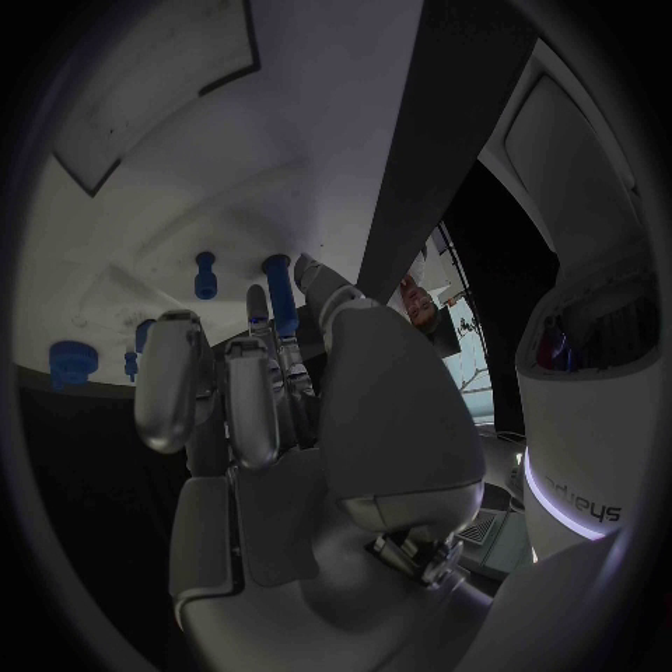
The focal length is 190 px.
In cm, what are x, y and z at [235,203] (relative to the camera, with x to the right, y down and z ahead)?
(-4.8, -5.4, 8.0)

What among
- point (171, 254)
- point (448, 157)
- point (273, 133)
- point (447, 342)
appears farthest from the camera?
point (447, 342)

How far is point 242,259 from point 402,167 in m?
0.121

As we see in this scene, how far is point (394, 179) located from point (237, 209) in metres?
0.104

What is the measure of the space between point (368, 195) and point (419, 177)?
0.146 feet

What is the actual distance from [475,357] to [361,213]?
13.425ft

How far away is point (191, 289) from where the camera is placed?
11.6 cm

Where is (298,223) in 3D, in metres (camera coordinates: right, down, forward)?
(-0.021, -0.058, 0.114)

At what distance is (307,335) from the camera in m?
0.383

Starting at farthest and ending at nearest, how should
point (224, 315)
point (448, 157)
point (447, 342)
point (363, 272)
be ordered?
1. point (447, 342)
2. point (363, 272)
3. point (224, 315)
4. point (448, 157)

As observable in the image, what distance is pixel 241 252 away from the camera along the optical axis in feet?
0.367

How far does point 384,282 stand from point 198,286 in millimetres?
258

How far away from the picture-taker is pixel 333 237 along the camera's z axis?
0.145m

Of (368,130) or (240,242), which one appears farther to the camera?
(240,242)

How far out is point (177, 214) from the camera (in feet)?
0.223

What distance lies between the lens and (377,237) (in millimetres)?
170

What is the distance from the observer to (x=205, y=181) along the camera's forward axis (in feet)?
0.209

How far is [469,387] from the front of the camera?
10.484 ft

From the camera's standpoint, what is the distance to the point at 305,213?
110 mm

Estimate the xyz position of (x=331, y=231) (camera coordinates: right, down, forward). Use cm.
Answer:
(0.0, -6.4, 13.8)

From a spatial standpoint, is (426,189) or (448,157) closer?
(448,157)

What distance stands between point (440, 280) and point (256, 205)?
75.43 inches
